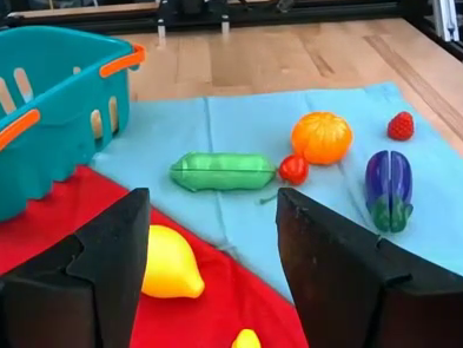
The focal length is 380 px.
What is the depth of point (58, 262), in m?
0.064
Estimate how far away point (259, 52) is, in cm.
55.5
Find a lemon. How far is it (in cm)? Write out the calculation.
Position in the image: (172, 281)
Opposite edges: (172, 297), (180, 234)
Apparent span = sqrt((180 - 172)^2 + (297 - 234)^2) = 64 px
Actual span ≈ 3.9 cm
Depth = focal length * actual span / apparent span = 380 * 3.9 / 64 = 23.2 cm
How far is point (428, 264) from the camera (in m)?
0.064
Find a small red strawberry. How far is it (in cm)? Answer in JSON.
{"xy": [401, 131], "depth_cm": 35.9}
